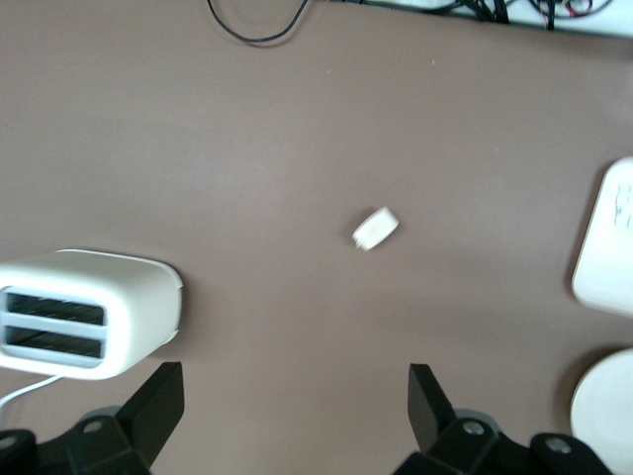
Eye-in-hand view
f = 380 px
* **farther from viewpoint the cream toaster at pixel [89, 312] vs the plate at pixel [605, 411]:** plate
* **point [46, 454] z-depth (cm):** 10
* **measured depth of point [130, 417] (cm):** 11
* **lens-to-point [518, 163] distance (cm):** 57
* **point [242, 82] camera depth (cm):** 59
